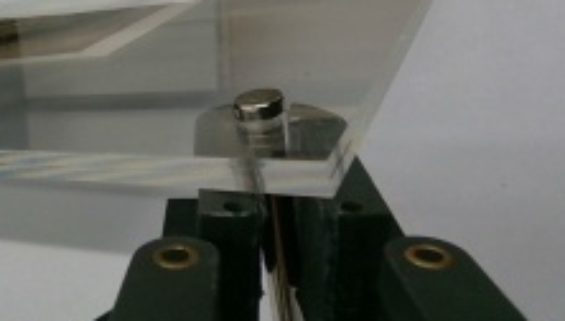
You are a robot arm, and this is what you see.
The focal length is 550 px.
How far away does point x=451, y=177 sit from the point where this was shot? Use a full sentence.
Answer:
In camera coordinates, point x=451, y=177 has a depth of 17.9 cm.
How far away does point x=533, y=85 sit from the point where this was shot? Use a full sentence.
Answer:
In camera coordinates, point x=533, y=85 has a depth of 19.7 cm.
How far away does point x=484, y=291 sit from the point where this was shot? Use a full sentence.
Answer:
In camera coordinates, point x=484, y=291 has a depth of 6.8 cm.
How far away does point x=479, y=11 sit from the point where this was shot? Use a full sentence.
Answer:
In camera coordinates, point x=479, y=11 has a depth of 23.0 cm.
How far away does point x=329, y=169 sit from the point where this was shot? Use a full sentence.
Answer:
In camera coordinates, point x=329, y=169 has a depth of 8.2 cm.
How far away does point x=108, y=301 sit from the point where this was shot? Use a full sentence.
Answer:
In camera coordinates, point x=108, y=301 has a depth of 17.8 cm.
